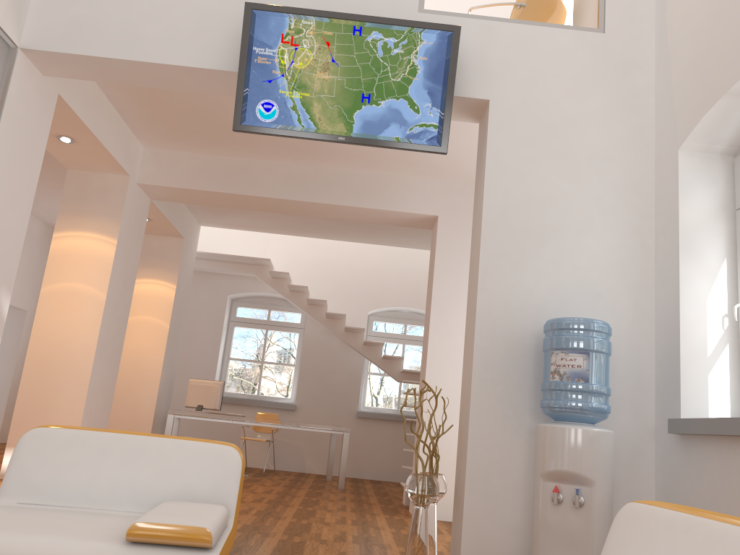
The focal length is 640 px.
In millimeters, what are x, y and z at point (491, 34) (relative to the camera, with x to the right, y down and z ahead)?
(832, -1672, 4406)

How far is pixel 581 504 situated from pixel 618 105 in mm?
2609

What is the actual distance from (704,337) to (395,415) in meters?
6.75

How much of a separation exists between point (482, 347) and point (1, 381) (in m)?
8.53

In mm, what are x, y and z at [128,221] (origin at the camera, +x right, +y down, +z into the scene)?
(-2461, -570, 6524)

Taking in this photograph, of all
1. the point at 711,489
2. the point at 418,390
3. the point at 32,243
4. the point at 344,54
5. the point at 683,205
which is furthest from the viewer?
the point at 418,390

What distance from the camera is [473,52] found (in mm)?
4369

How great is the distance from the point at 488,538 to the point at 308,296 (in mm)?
6420

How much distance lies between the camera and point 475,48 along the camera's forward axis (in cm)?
438

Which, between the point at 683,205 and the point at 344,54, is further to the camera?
the point at 344,54

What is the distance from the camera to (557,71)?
4.36 m

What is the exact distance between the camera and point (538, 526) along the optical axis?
134 inches

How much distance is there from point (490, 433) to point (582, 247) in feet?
4.34

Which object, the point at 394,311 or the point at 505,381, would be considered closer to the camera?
the point at 505,381

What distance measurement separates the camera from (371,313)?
10741 millimetres

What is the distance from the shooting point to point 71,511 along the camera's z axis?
2.45m

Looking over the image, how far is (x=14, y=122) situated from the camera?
169 inches

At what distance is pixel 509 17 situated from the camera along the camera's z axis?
446 cm

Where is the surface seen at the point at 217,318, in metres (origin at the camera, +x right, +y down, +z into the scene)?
(-2.46, 0.66, 10.32)

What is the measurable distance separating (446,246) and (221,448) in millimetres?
4291

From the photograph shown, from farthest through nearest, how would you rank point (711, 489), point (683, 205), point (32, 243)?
point (32, 243)
point (683, 205)
point (711, 489)

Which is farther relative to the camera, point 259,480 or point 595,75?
point 259,480

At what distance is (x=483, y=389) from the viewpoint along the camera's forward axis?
3862 millimetres
